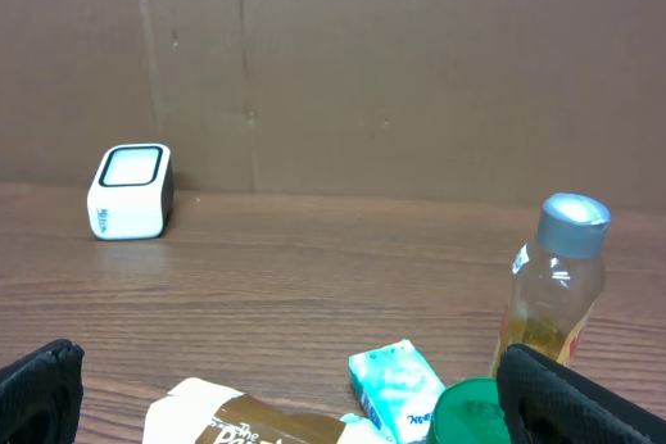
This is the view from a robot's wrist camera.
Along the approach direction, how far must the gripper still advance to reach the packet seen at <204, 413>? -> About 10 centimeters along the axis.
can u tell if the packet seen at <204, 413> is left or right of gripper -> Left, that's it.
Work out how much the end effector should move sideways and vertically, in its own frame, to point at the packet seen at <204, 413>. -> It's 6 centimeters to the left and 13 centimeters down.
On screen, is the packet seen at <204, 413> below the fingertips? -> Yes.
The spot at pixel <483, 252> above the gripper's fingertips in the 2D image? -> Yes.
